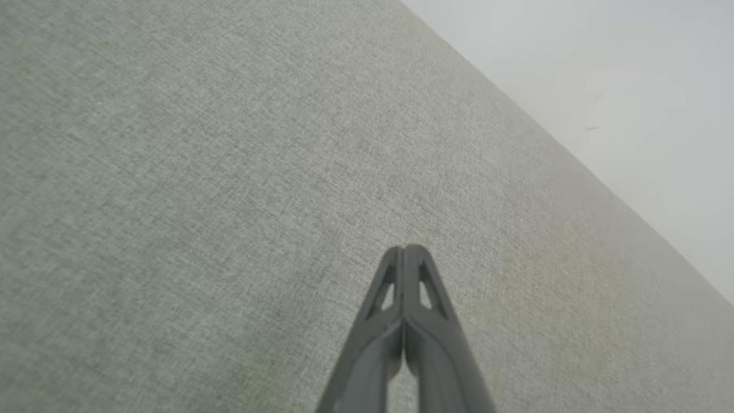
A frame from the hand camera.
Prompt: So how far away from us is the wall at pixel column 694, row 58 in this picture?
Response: Around 0.501 metres.

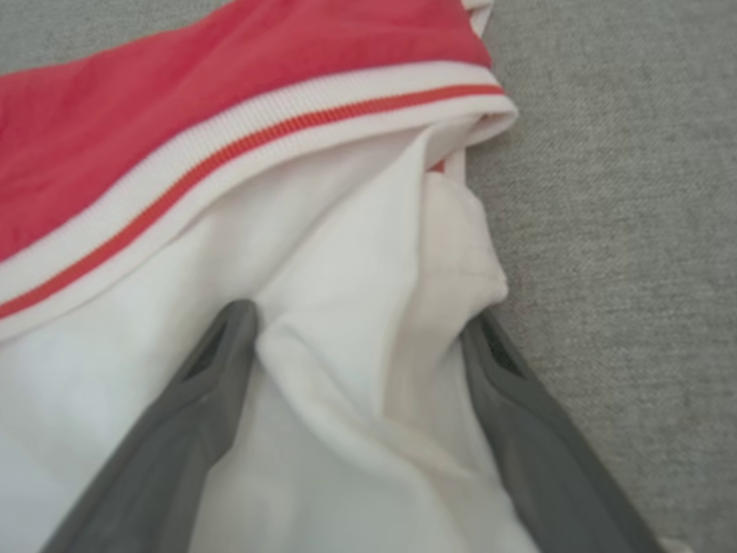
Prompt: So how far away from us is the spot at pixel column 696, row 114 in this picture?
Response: Around 0.109 metres.

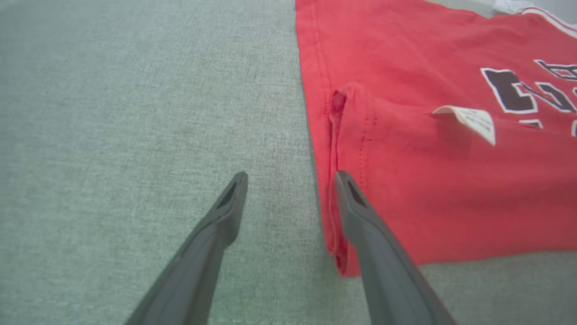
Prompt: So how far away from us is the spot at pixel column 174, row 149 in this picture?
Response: Around 0.121 metres.

